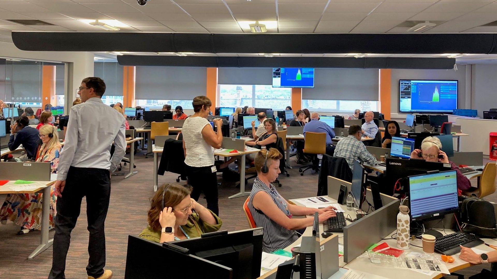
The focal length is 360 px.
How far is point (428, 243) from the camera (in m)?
2.234
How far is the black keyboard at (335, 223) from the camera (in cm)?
257.4
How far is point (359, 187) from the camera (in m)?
2.881
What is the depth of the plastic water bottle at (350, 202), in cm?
308.0
